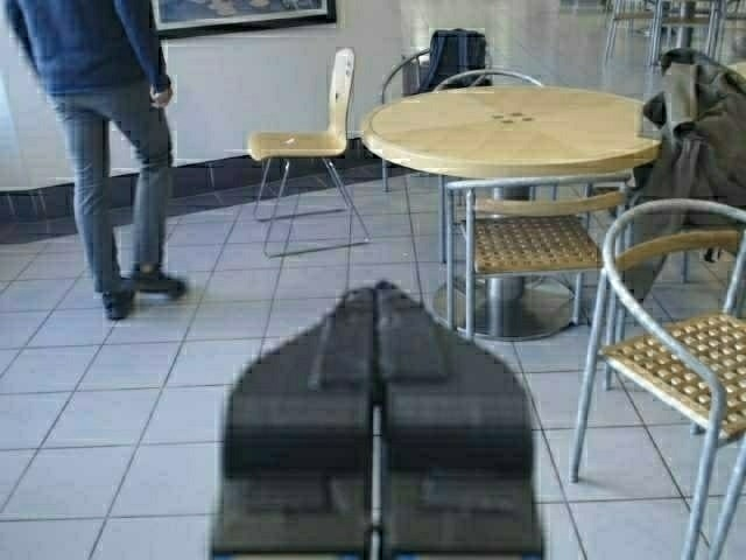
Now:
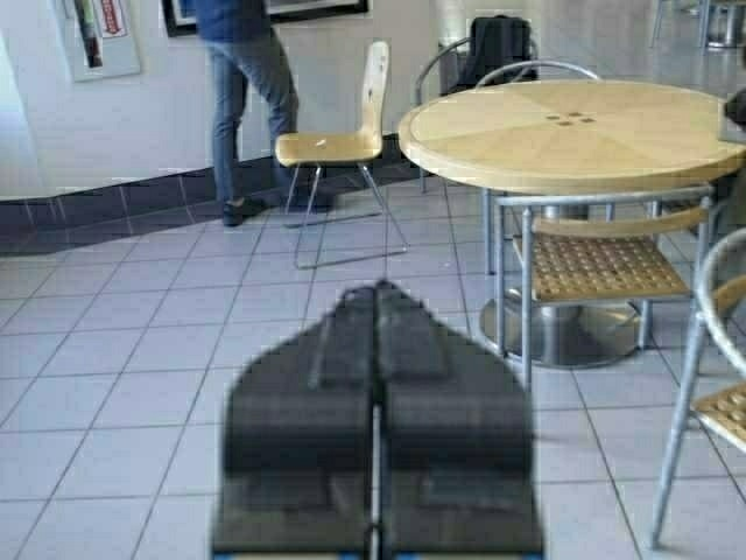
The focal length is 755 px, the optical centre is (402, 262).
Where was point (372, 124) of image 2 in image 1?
[337, 124]
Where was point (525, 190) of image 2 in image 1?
[470, 176]
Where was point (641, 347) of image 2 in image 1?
[575, 322]
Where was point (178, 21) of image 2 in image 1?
[159, 29]
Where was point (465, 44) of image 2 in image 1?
[426, 55]
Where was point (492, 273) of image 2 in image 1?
[445, 261]
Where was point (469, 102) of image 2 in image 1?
[425, 102]
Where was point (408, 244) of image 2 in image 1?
[370, 236]
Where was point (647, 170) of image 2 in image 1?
[573, 159]
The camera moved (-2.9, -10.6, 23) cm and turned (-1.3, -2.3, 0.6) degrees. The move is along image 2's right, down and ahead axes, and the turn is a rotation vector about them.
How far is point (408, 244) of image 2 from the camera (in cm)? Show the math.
Match in image 1: (370, 236)
Lens distortion: small
Corrected for the turn = (370, 236) rotated by (1.3, 2.3, -0.6) degrees = (400, 219)
Shift in y = 219 - 244 = -25 px
Pixels from centre = 219 - 262 = -43 px
Depth = (focal length · move down - pixels from centre · move ahead) / shift = (755 · (-10.6) - (-43) · 23) / (-25) = (-8003 - (-989)) / (-25) = -7014 / (-25) = 280.6 cm
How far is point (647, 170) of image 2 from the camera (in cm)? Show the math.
Match in image 1: (573, 159)
Lens distortion: small
Corrected for the turn = (573, 159) rotated by (1.3, 2.3, -0.6) degrees = (605, 138)
Shift in x = 605 - 647 = -42 px
Pixels from centre = 605 - 402 = 203 px
Depth = (focal length · move right - pixels from centre · move ahead) / shift = (755 · (-2.9) - 203 · 23) / (-42) = (-2189.5 - 4669) / (-42) = -6858.5 / (-42) = 163.3 cm
